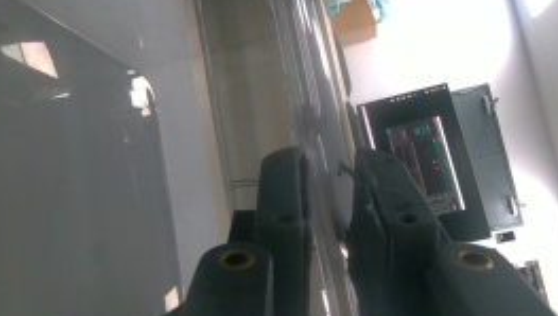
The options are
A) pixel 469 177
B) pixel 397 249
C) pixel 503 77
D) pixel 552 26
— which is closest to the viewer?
pixel 397 249

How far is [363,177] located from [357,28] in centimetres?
446.9

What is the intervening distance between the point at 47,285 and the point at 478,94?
14.141 feet

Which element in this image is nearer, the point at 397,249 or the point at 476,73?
the point at 397,249

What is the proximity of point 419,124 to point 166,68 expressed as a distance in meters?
1.584

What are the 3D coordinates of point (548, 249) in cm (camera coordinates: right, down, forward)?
(231.4, 78.4, 388.4)

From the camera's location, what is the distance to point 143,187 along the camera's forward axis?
0.911 ft

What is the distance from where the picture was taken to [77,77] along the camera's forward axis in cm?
23.7

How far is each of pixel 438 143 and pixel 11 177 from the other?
1711 mm

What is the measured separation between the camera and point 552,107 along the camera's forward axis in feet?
12.731

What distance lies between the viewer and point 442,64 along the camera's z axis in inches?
165.07

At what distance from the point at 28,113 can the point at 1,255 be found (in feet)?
0.205

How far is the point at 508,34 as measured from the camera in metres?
4.115

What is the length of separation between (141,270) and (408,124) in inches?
64.34

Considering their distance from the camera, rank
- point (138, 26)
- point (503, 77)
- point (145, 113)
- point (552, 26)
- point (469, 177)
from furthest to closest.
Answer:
1. point (503, 77)
2. point (552, 26)
3. point (469, 177)
4. point (145, 113)
5. point (138, 26)

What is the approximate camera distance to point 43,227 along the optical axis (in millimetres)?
189

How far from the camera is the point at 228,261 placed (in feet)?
0.238

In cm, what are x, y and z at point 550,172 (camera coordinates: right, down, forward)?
(235.9, 12.9, 393.3)

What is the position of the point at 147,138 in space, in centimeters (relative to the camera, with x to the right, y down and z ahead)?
(-8.3, -1.2, 29.4)

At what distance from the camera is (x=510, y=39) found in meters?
4.108

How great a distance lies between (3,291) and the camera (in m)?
0.162

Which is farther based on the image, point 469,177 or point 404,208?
point 469,177

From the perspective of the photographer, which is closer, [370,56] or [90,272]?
[90,272]
